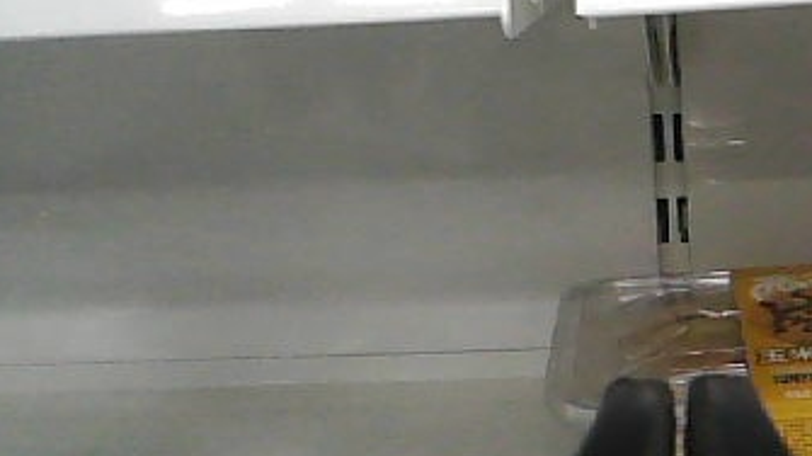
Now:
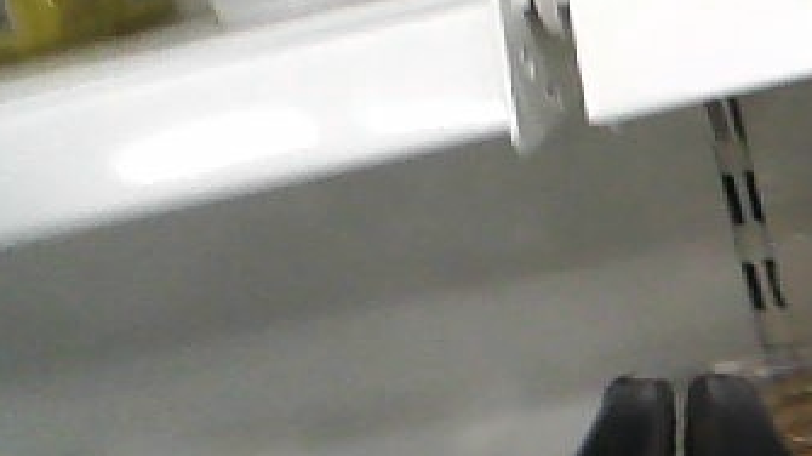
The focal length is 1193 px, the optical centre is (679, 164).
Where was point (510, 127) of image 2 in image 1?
[501, 12]
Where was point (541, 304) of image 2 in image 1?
[463, 209]
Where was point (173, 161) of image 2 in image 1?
out of view
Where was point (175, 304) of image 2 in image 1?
[106, 157]
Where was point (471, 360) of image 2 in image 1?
[387, 252]
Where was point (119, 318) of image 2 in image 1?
[48, 163]
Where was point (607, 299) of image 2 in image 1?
[525, 213]
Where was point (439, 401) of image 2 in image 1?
[351, 286]
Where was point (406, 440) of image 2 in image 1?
[313, 318]
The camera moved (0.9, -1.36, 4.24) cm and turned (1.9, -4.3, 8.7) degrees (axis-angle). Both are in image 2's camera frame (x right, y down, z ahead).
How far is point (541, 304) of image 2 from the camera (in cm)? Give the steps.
In image 1: (463, 209)
Lens distortion: small
Corrected for the turn = (463, 209) rotated by (-1.9, 4.3, -8.7) degrees = (566, 273)
Disparity in y = 273 − 304 = -31 px
Pixels from centre = 273 − 164 = 109 px
Depth = (focal length × move down − pixels from centre × move ahead) / disparity = (1193 × (-1.36) − 109 × 4.24) / (-31) = (-1622.48 − 462.16) / (-31) = -2084.64 / (-31) = 67.2 cm
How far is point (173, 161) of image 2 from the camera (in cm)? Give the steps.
In image 1: out of view, so can't triangulate
Depth ≈ 27.7 cm
